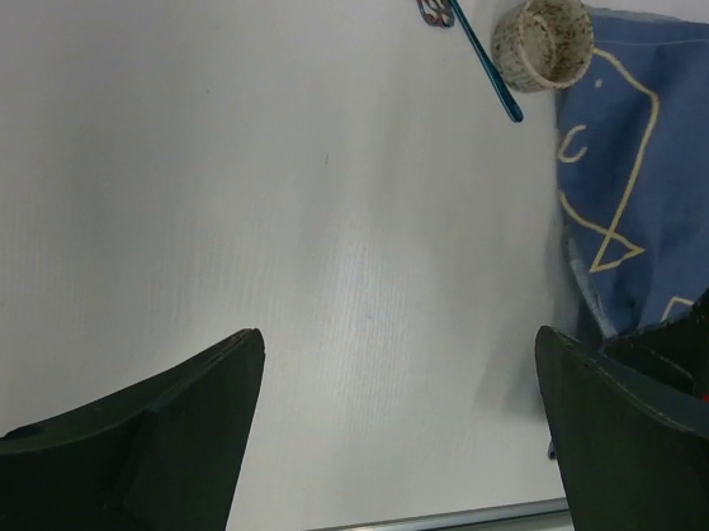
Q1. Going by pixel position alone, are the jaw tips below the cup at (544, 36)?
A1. yes

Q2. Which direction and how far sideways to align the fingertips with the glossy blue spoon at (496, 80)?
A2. right 7.6 centimetres

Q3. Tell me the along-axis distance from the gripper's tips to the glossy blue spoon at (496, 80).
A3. 28.3 centimetres

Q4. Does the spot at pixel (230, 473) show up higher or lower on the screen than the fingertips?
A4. lower

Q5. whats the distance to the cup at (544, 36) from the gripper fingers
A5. 34.3 centimetres

